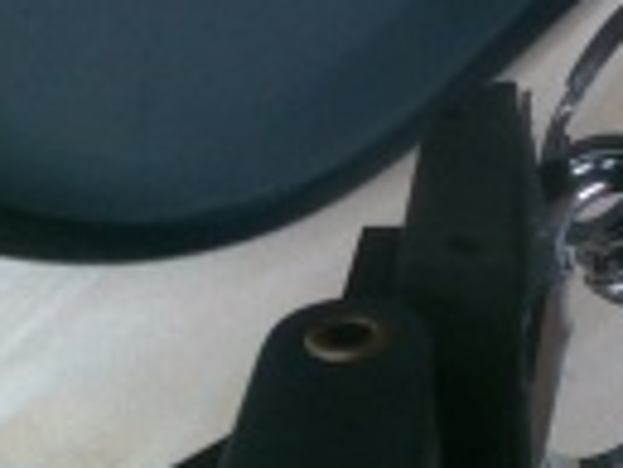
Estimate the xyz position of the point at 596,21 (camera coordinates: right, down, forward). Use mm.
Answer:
(56, -42, 198)

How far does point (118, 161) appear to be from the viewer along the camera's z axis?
0.209 m

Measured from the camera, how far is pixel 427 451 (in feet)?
0.210

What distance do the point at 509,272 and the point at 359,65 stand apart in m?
0.129

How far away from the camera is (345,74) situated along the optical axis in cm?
20.3

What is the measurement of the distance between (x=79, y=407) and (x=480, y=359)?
0.153 metres

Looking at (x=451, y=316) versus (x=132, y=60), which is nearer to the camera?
(x=451, y=316)

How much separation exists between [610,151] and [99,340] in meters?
0.138

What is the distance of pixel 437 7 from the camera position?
19.9 cm

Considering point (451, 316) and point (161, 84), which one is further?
point (161, 84)

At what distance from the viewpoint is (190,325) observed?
8.46 inches

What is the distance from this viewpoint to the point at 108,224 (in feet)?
0.694

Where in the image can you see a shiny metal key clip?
(610, 301)

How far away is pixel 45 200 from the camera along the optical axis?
21.1 centimetres

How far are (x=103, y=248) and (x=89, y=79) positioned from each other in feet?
0.104

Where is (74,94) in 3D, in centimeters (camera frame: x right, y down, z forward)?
(-4.3, -2.7, 20.6)

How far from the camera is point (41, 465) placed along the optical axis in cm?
22.2
